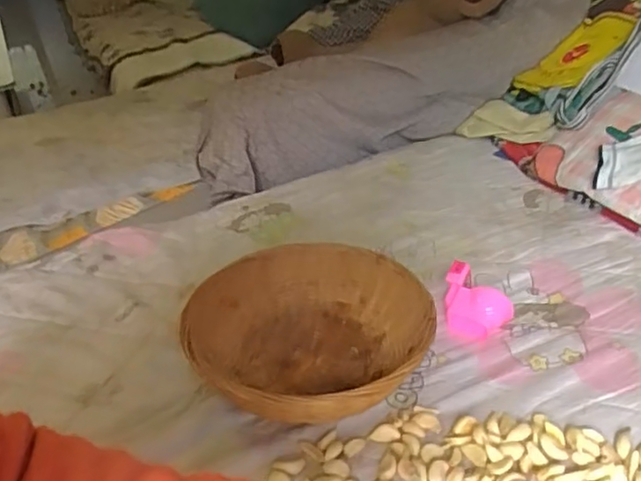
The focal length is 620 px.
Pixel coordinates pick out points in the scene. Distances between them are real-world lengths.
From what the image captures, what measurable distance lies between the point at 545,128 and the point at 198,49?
51.23 inches

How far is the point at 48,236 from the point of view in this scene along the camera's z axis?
1.088 meters

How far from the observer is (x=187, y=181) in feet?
3.815

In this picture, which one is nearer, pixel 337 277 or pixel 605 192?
pixel 337 277

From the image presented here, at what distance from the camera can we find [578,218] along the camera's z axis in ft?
2.786

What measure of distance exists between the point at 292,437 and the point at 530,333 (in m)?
0.279

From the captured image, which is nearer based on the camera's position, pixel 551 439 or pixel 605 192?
pixel 551 439

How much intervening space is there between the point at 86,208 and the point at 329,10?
3.289 feet

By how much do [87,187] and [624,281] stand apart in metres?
0.922

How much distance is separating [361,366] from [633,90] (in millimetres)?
597

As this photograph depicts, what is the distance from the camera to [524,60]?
1.202 m

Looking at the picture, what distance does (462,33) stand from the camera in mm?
1160

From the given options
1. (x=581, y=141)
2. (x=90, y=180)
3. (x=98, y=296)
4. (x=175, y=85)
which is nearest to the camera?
(x=98, y=296)

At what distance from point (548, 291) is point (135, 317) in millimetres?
488

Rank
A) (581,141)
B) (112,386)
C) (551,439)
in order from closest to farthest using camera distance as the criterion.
(551,439) < (112,386) < (581,141)

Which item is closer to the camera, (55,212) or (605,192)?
(605,192)

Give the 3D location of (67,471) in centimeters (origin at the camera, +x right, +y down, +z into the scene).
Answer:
(-12.4, 11.3, 30.4)

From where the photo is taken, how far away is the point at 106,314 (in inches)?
30.00

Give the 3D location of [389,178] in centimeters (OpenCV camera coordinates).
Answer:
(11.2, -10.0, 100.6)

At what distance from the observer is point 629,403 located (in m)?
0.574

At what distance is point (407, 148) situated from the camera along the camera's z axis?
1.112 m

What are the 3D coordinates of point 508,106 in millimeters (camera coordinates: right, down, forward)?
(334, -239, 1107)

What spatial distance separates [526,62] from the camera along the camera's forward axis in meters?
1.206
